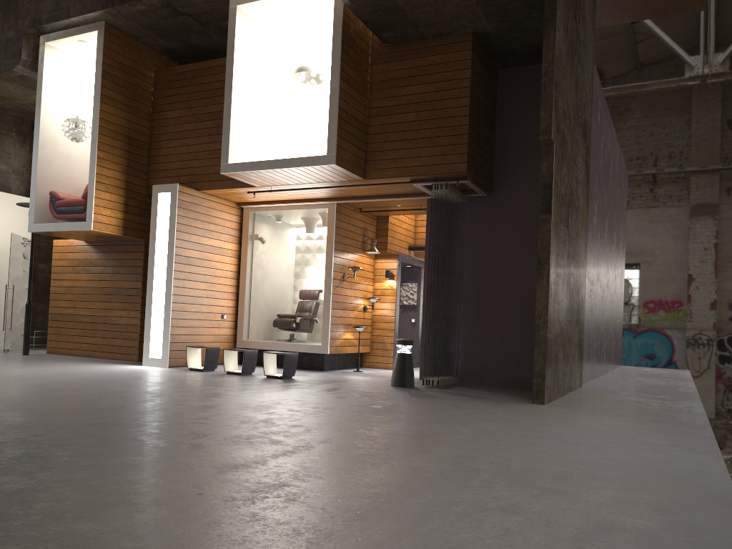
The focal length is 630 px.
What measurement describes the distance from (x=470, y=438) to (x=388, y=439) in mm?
690

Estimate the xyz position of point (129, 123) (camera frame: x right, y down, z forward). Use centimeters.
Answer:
(-415, -322, 1113)

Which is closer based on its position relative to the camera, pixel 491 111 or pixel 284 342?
pixel 491 111

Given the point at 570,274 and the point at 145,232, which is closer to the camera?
the point at 570,274

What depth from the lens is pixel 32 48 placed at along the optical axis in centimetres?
1128

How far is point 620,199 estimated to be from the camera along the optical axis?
16778 millimetres

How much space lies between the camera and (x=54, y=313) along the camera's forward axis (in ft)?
41.0

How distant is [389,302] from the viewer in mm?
12608

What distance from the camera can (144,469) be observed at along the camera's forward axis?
3558 mm

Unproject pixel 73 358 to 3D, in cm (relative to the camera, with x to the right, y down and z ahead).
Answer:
(-536, 96, 1163)

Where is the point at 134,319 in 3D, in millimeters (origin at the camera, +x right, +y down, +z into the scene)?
(-4215, 250, 11541)

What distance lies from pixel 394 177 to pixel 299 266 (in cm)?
464

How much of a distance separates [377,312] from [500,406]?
5.63 meters

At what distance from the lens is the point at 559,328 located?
847cm

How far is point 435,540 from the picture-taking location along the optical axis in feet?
8.50

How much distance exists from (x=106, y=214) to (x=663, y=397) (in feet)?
30.7

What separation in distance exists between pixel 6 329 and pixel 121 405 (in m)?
7.72

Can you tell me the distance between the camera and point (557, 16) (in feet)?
25.3

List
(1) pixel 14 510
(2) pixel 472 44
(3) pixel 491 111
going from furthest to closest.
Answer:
(3) pixel 491 111 > (2) pixel 472 44 > (1) pixel 14 510

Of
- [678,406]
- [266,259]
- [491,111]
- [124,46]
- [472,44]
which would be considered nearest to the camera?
[678,406]

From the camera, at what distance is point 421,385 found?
947 cm

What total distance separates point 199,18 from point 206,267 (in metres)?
4.14

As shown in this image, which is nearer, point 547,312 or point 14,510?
point 14,510
